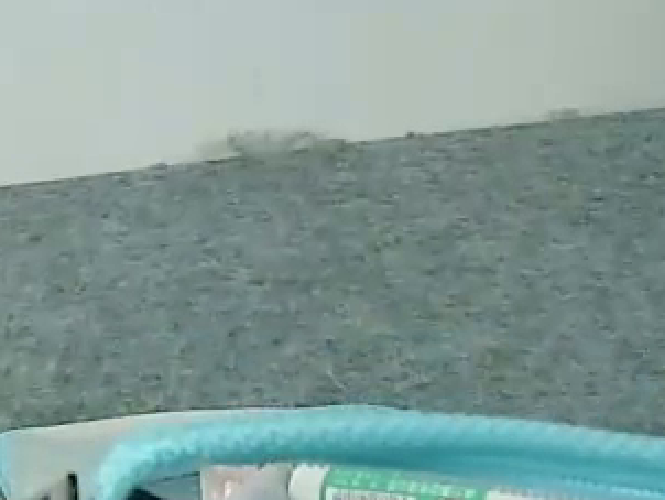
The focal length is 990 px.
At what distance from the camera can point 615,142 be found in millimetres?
417

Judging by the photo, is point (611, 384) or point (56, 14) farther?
point (56, 14)

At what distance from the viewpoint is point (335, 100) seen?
16.99 inches

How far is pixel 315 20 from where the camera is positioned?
16.33 inches

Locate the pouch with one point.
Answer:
(214, 446)

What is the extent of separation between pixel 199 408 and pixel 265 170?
0.141 metres

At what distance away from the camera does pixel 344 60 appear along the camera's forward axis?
42.5 centimetres

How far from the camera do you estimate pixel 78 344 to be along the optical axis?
1.089ft

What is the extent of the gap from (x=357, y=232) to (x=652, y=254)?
0.101 meters

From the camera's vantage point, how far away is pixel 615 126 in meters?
0.426

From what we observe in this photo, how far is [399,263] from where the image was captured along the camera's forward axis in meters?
0.365

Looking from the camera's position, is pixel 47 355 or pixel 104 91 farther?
pixel 104 91

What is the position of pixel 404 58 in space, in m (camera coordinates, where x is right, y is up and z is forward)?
(0.029, 0.079, 0.430)

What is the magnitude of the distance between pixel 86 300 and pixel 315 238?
0.294ft

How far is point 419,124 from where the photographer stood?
44.3 centimetres

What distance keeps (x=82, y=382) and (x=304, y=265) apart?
94 mm

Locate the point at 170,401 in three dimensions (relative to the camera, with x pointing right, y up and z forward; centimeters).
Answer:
(-5.1, -4.8, 31.0)

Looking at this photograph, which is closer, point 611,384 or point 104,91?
point 611,384
